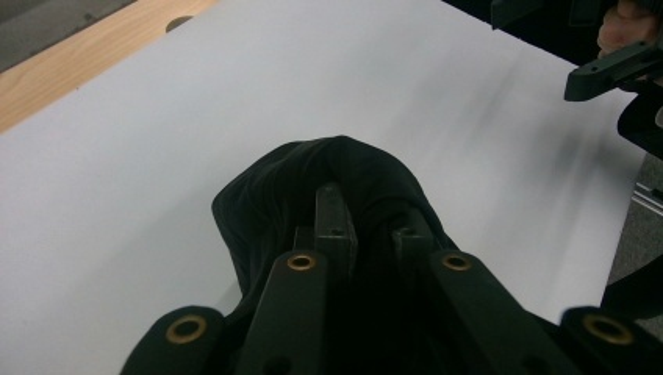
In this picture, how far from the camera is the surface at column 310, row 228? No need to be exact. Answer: approx. 10 cm
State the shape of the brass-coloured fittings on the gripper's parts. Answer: Round rings
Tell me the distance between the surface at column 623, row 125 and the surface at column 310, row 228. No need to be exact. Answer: approx. 34 cm
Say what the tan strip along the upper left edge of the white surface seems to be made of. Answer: It seems to be made of wood or a wood-look laminate.
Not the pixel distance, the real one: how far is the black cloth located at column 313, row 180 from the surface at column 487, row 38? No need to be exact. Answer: approx. 41 cm
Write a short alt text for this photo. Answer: A dark gripper reaches toward a bunched-up piece of black fabric on a white surface.
